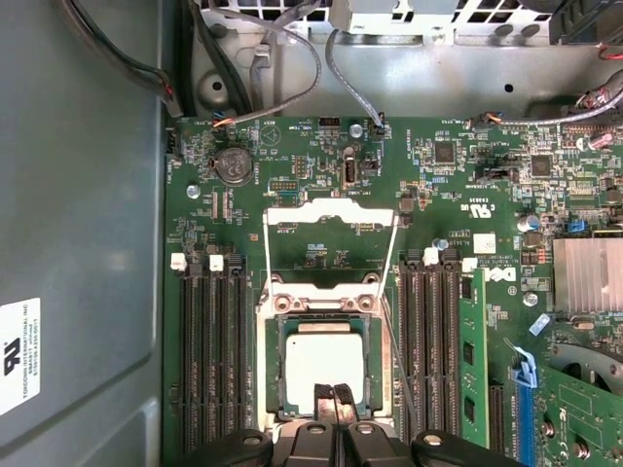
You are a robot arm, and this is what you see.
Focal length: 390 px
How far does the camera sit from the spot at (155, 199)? 8.4 in
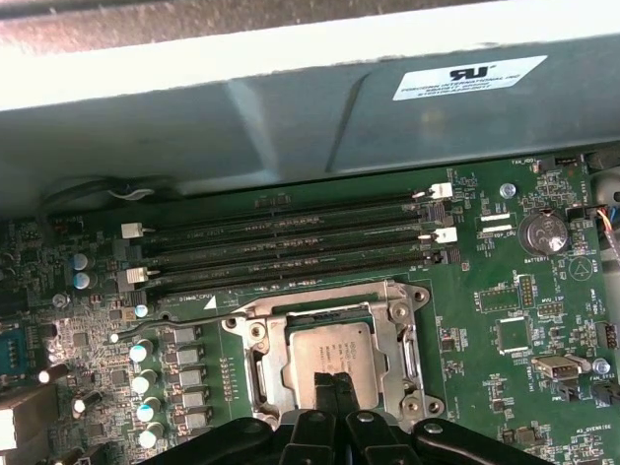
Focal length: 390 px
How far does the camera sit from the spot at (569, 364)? 7.2 in
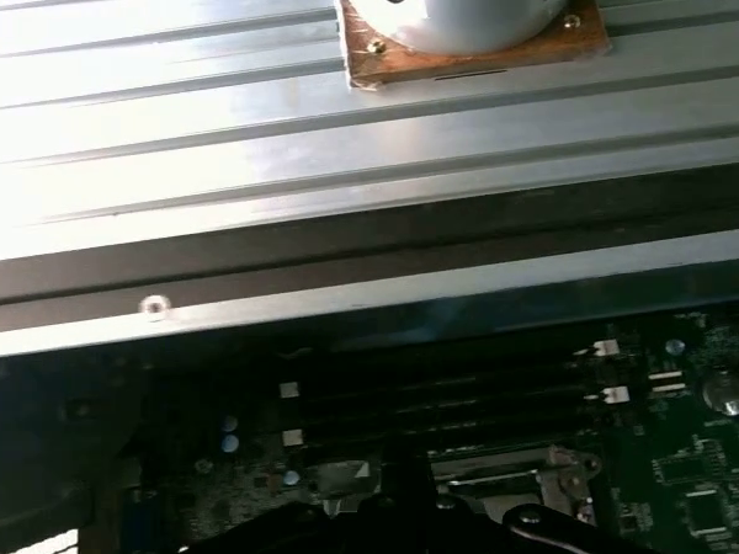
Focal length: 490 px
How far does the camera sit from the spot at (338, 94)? 11.6 in
